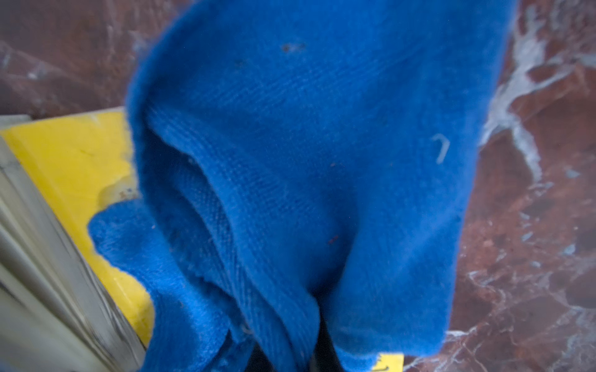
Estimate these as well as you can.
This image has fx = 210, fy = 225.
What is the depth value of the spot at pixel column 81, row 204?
around 0.093 meters
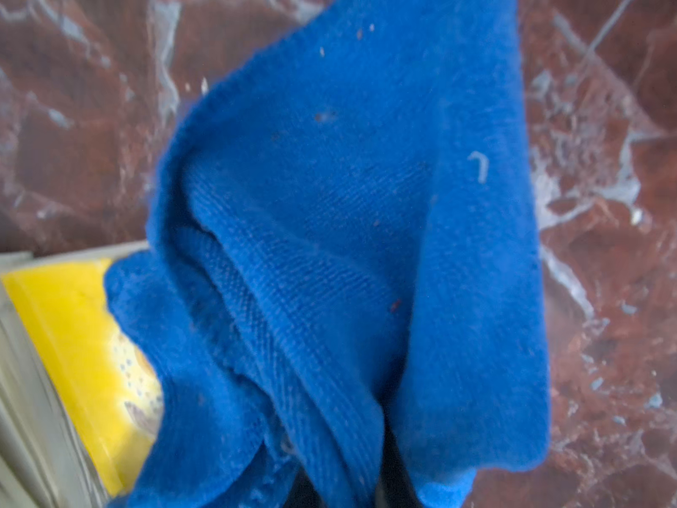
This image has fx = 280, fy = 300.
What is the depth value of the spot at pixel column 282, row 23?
around 0.085 meters
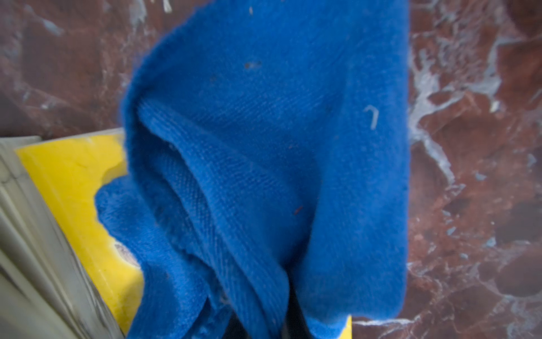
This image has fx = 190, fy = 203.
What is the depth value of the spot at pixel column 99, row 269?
around 0.108 meters
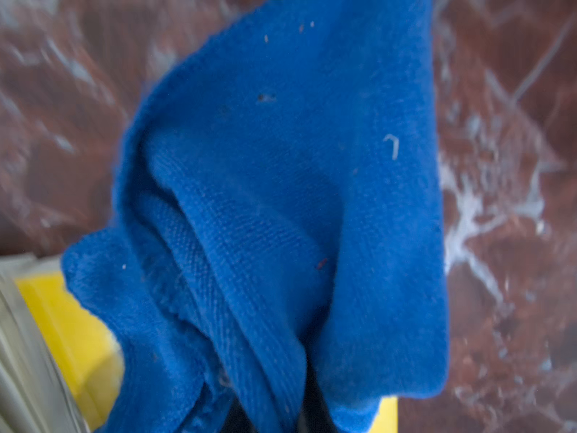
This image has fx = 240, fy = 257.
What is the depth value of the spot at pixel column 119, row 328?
around 0.093 meters
